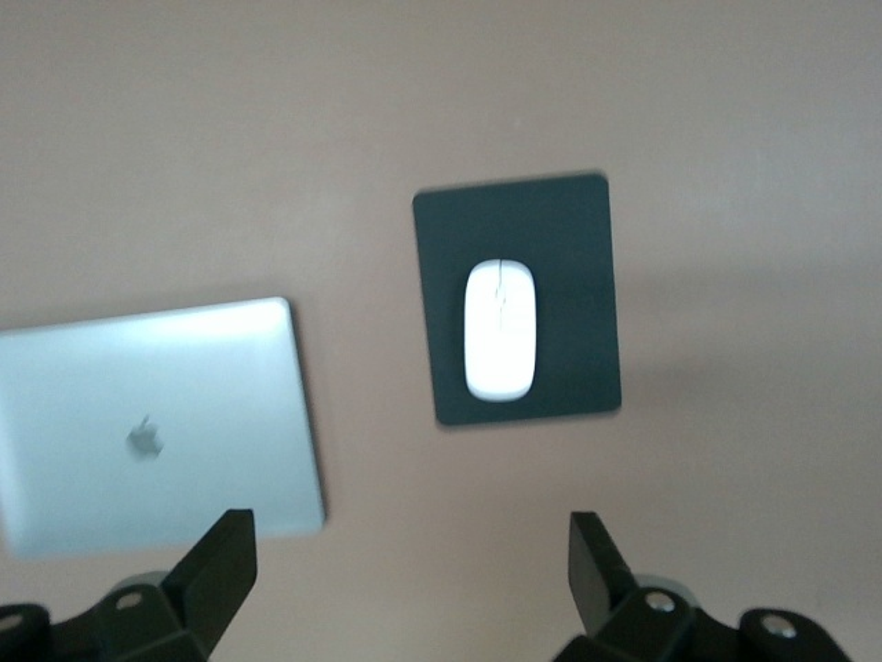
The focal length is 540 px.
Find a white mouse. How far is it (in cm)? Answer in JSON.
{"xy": [499, 328], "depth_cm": 43.8}
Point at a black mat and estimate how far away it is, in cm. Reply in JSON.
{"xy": [565, 233], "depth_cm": 44.8}
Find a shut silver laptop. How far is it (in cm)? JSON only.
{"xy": [152, 414], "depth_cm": 47.9}
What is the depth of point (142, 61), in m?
0.441
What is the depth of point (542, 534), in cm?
48.9
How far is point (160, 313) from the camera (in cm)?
46.8
